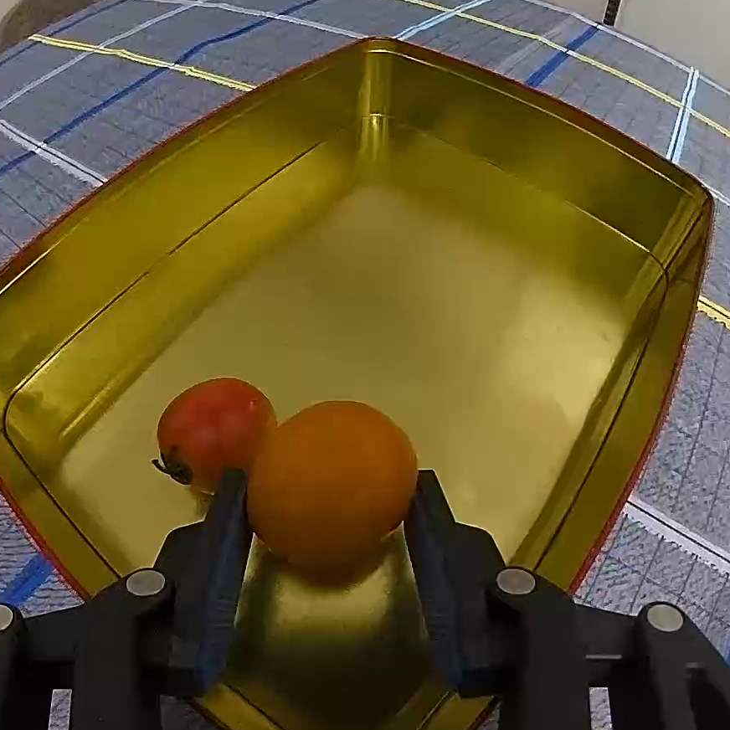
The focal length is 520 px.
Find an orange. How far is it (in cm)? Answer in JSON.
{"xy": [333, 480], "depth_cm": 9.9}
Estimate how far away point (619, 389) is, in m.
0.165
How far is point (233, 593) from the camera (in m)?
0.089
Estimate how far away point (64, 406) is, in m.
0.166
